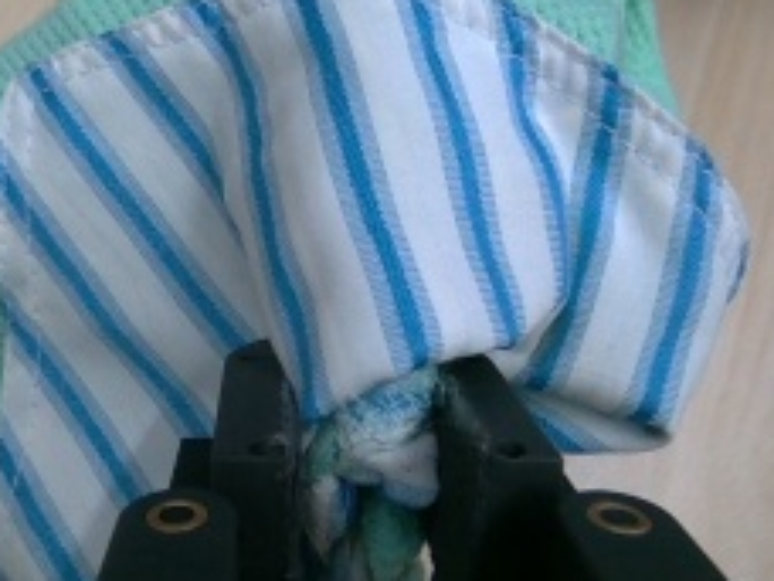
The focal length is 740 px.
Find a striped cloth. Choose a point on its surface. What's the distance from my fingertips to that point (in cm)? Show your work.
Where the fingertips would meet: pixel (351, 402), depth ≈ 11.4 cm
Striped cloth: pixel (334, 168), depth ≈ 8.9 cm
Ahead = object depth − fingertip depth = 8.9 − 11.4 = -2.5 cm
Right of the fingertips ≈ -0.4 cm
Down from the fingertips ≈ -3.0 cm
Total distance = √(ahead² + right² + down²) = √((-2.5)² + (-0.4)² + (-3.0)²) = 3.9 cm
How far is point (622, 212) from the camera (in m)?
0.09
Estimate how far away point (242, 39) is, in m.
0.10
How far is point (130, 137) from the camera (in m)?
0.11
